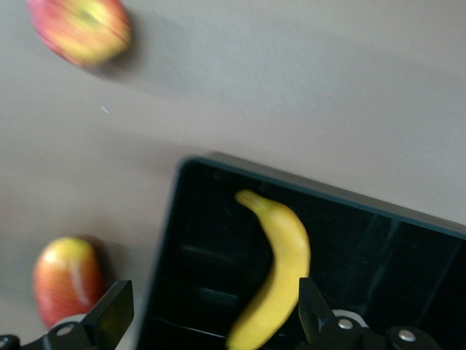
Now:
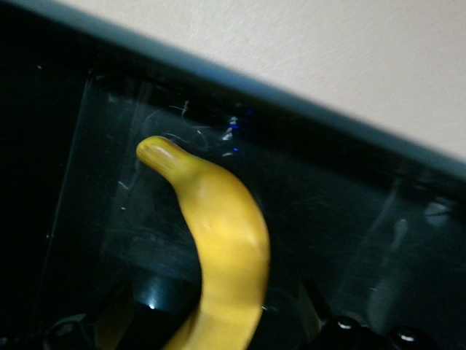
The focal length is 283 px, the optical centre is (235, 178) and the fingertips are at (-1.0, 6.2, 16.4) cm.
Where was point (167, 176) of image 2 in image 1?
[253, 210]
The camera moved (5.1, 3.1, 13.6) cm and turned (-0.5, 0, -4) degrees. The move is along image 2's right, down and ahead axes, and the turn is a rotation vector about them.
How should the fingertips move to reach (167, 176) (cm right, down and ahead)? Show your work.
In image 1: (253, 210)
Lens distortion: small
Corrected for the turn = (253, 210) rotated by (0.5, 0, 4) degrees = (251, 209)
Disparity in x = 251 - 167 = 84 px
Pixels from centre = 251 - 235 = 16 px
Depth = (focal length · move right - pixels from centre · move ahead) / disparity = (283 · 5.1 - 16 · 13.6) / 84 = (1443.3 - 217.6) / 84 = 1225.7 / 84 = 14.6 cm
Right of the camera = (x - centre x) · depth / focal length = (167 - 235) · 14.6 / 283 = -3.5 cm
Down from the camera = (y - centre y) · depth / focal length = (176 - 178) · 14.6 / 283 = -0.1 cm
Offset = (right, down, depth) - fingertips = (-3.5, -0.1, 14.6) - (-1.0, 6.2, 16.4) = (-2.5, -6.3, -1.8) cm
Between the fingers? no
